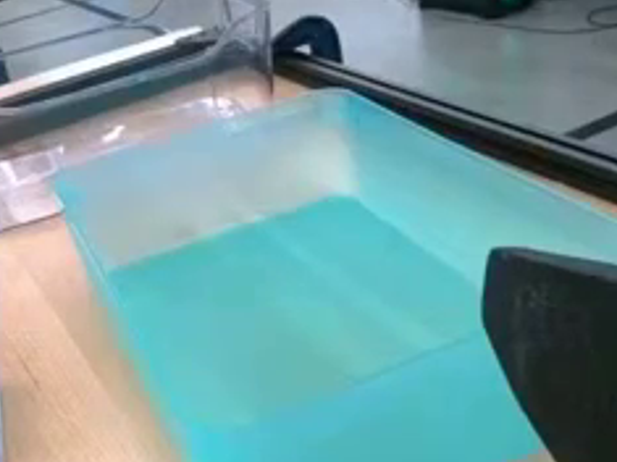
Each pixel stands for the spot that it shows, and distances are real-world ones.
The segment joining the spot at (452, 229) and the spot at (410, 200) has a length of 1.6 inches.
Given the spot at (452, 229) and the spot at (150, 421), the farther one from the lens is the spot at (452, 229).
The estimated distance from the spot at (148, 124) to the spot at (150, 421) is 15.1 inches.
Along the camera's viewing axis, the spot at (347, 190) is 21.2 inches out.
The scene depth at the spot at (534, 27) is 137.7 inches.
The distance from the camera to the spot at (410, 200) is 19.8 inches.
